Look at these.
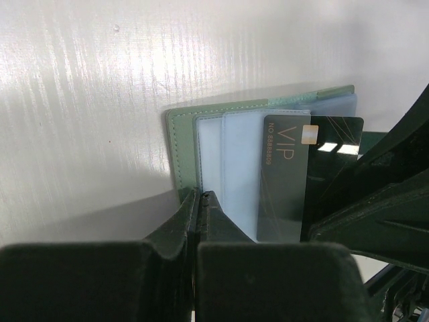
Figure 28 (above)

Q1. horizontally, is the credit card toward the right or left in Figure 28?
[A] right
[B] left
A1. [A] right

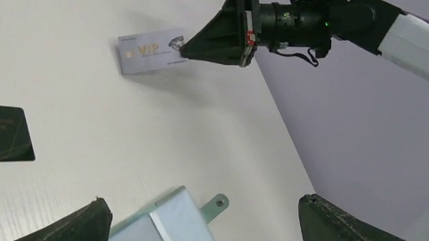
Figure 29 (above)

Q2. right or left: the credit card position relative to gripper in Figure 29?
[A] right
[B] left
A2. [B] left

